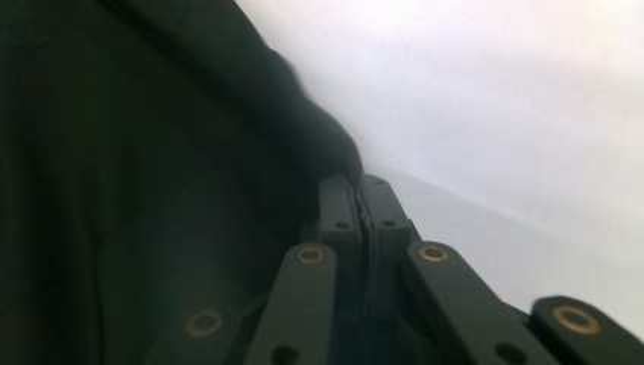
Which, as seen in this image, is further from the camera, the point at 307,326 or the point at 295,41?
the point at 295,41

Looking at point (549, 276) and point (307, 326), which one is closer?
point (307, 326)

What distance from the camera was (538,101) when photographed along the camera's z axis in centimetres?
13.0

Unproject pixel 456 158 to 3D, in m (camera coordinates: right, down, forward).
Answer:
(0.057, -0.010, 0.138)

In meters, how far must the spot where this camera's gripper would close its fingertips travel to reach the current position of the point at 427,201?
0.049

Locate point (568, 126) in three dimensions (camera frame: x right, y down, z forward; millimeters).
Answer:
(95, -21, 126)

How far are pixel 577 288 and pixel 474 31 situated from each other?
0.366 ft

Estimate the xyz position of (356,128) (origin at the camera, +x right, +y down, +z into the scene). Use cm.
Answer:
(1.6, -2.5, 15.4)

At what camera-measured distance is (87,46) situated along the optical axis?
189 mm

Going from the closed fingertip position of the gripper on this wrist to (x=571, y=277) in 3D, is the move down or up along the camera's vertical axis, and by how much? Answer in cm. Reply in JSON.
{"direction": "down", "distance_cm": 3.0}

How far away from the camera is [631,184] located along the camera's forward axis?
0.385ft

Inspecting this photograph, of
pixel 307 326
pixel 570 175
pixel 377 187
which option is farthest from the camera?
pixel 570 175

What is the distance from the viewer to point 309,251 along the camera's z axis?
0.074 metres

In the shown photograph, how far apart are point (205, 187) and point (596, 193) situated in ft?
0.551

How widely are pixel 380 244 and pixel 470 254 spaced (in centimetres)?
7.7

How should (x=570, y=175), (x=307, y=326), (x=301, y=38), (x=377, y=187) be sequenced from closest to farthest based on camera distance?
(x=307, y=326)
(x=377, y=187)
(x=570, y=175)
(x=301, y=38)

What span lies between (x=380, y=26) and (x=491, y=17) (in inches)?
1.87

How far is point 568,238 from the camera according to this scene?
12.4 cm

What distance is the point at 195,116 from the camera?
176mm

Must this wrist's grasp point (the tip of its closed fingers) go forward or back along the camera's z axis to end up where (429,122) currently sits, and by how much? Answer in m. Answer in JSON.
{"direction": "forward", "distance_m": 0.030}

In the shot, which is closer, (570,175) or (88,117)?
(570,175)

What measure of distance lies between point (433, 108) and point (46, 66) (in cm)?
21.3

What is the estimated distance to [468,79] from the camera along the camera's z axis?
0.456 feet

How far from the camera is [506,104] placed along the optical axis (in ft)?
0.438

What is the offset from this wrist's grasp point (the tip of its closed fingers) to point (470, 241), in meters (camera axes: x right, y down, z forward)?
(0.053, 0.018, 0.025)

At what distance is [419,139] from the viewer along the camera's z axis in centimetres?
14.4

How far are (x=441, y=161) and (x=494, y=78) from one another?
0.040m
